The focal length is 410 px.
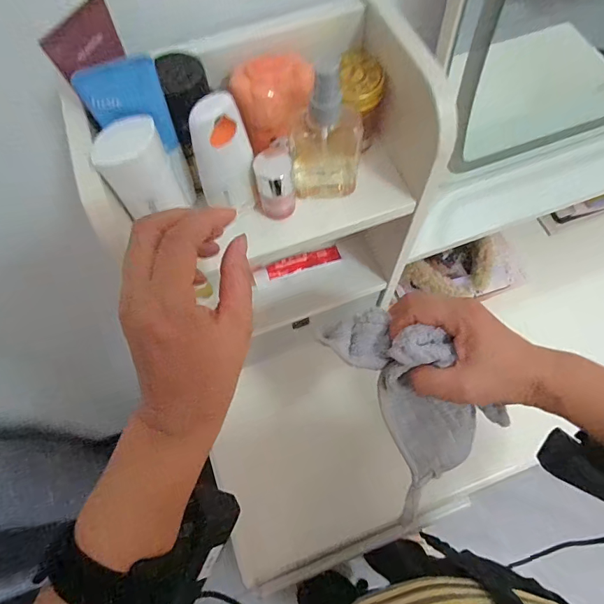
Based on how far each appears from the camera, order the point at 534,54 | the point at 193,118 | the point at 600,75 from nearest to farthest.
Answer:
the point at 193,118 < the point at 600,75 < the point at 534,54

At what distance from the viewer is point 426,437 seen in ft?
1.044

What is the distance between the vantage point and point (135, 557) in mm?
216

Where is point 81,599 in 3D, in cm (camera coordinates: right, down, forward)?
(-11.9, 16.0, 22.1)

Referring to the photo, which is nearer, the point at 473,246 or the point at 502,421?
the point at 502,421

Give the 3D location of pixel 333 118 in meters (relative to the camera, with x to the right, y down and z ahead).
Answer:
(0.022, -0.129, 0.288)

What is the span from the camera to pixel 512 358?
292 millimetres

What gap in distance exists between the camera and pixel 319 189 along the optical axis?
358 millimetres

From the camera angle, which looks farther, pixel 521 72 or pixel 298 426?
pixel 521 72

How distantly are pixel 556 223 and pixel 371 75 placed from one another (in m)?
0.483

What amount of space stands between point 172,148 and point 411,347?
0.218 meters

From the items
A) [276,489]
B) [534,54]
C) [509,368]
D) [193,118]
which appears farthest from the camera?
[534,54]

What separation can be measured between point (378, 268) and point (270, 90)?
269 millimetres

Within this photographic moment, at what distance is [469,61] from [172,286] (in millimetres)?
355

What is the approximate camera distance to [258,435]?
0.590 meters

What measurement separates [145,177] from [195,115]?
5.1cm

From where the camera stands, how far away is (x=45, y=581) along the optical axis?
0.214m

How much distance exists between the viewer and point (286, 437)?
2.005 ft

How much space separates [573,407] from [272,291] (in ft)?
1.056

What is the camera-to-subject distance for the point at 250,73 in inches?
11.63

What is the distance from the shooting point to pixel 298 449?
2.008 feet

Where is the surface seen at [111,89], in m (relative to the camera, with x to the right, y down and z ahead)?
(-0.116, -0.130, 0.250)

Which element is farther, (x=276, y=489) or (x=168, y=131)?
(x=276, y=489)
